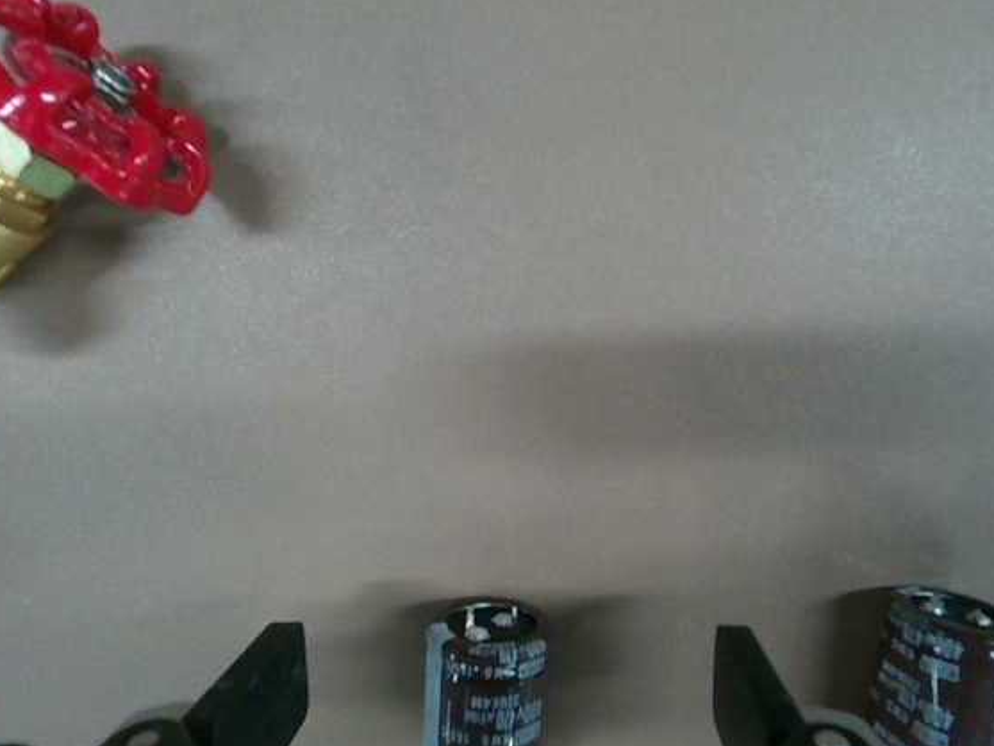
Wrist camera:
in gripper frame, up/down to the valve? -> Up 11.7 centimeters.
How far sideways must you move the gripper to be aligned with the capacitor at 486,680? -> Left 0.5 centimeters.
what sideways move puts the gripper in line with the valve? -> Left 7.5 centimeters.
